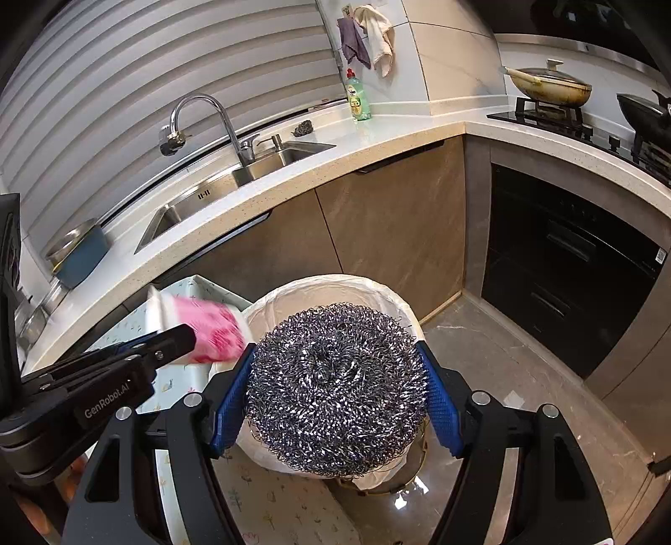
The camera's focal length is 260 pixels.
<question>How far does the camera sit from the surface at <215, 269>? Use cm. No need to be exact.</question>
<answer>51</answer>
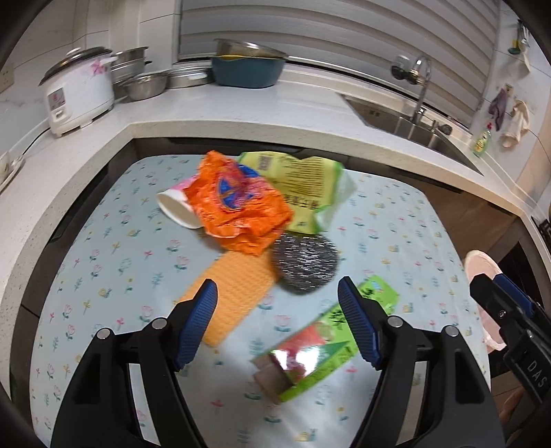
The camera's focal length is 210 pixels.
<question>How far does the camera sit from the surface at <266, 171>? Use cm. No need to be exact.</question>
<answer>26</answer>
